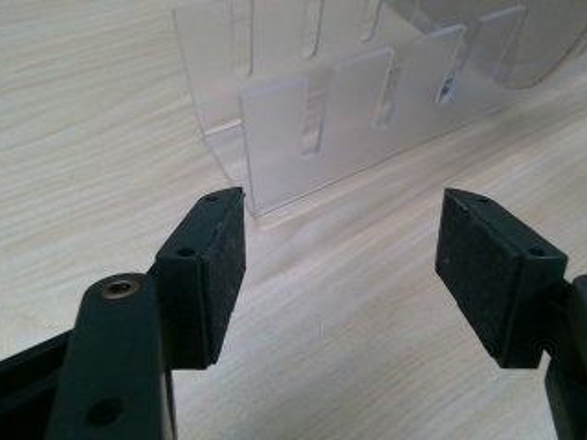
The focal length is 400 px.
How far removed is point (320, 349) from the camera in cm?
15.2

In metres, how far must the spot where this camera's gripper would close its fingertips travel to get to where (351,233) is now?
0.073

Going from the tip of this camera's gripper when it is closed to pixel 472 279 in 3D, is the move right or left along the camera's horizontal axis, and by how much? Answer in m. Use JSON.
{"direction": "right", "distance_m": 0.026}

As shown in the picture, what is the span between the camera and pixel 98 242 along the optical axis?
18.0 cm

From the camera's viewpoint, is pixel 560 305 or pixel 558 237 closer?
pixel 560 305

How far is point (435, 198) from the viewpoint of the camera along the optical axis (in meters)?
0.195

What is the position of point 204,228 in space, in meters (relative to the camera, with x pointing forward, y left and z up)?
(0.088, 0.019, -0.002)

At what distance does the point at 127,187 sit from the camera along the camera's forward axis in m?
0.199

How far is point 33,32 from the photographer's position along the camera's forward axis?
0.281m

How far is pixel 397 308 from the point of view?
16.1 centimetres

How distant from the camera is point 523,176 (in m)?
0.204

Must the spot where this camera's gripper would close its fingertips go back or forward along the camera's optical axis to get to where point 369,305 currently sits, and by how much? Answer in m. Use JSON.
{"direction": "forward", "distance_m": 0.052}

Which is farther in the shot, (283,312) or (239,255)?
(283,312)

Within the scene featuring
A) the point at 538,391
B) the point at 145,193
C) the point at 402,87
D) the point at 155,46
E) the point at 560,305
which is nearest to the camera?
the point at 560,305

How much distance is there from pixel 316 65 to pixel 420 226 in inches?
4.24

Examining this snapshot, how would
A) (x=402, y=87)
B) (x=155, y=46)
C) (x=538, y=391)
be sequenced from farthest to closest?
(x=155, y=46)
(x=402, y=87)
(x=538, y=391)

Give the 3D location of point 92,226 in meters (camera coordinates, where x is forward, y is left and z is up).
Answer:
(0.186, 0.091, -0.003)

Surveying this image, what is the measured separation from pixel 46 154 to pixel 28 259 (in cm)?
6.4

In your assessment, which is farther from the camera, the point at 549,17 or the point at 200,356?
the point at 549,17

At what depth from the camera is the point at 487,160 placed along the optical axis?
21.1 cm

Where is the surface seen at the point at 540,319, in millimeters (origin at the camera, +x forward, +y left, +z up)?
(77, -50, -20)

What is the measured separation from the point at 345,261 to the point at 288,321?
3.7cm

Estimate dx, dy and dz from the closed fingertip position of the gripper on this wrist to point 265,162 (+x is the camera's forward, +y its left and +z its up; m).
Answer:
(0.050, 0.028, 0.025)

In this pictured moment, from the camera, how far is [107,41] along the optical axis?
0.903ft

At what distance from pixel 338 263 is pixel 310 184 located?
0.134 feet

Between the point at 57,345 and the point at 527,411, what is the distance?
0.149 m

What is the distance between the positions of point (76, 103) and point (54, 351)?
20.7 centimetres
